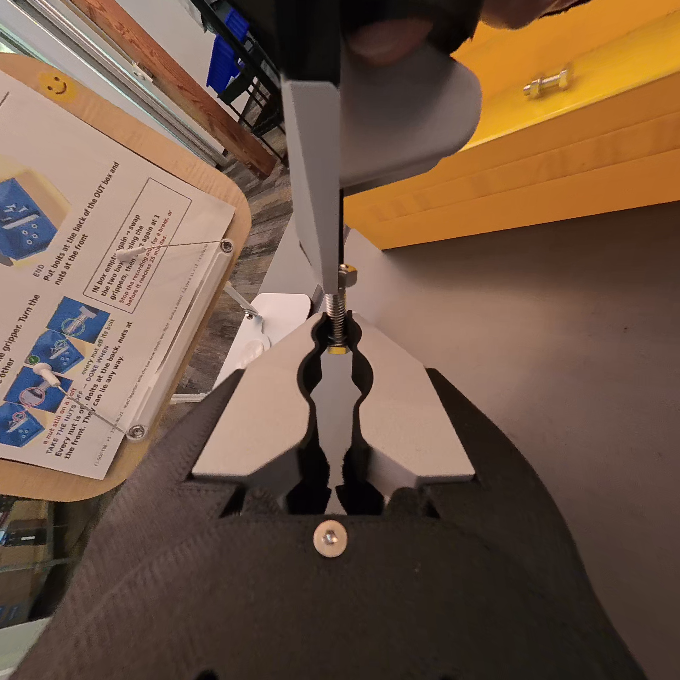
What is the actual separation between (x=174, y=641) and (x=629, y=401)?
0.231 meters

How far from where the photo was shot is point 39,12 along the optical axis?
2827 mm

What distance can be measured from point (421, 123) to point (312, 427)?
95 millimetres

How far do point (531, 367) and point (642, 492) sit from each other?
8.4 centimetres

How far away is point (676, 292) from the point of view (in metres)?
0.172

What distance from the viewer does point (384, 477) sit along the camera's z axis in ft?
0.228

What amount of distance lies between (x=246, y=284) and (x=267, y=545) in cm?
235.9

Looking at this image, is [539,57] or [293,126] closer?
[293,126]

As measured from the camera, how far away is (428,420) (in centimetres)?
7.7

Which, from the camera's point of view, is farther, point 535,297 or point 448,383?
point 535,297

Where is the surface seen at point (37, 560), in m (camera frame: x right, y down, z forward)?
(-2.534, 1.849, 2.389)

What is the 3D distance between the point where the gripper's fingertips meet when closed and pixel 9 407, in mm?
284

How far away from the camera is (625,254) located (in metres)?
0.194

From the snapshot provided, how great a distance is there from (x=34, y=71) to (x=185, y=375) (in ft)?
7.897

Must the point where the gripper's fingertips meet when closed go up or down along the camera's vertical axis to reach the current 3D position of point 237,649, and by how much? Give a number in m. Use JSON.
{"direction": "down", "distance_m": 0.057}

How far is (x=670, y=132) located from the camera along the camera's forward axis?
0.147 m

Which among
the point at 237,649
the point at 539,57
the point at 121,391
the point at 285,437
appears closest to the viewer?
the point at 237,649

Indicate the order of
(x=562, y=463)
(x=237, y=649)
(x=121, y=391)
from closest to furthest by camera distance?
(x=237, y=649) → (x=562, y=463) → (x=121, y=391)

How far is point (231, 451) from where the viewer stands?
0.069 metres

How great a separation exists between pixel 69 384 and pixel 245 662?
30.1 centimetres

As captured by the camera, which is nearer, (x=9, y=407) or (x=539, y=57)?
(x=9, y=407)

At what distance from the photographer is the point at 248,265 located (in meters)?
2.346

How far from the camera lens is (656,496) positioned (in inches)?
5.83

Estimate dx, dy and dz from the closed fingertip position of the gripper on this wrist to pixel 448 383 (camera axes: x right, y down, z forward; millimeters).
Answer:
(34, 28, -64)

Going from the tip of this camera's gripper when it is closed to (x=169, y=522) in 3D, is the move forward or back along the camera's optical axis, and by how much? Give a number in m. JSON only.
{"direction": "back", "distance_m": 0.097}

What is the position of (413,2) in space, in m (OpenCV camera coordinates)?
(0.017, -0.080, 0.068)

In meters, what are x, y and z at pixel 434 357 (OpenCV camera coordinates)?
(0.084, 0.016, 0.254)
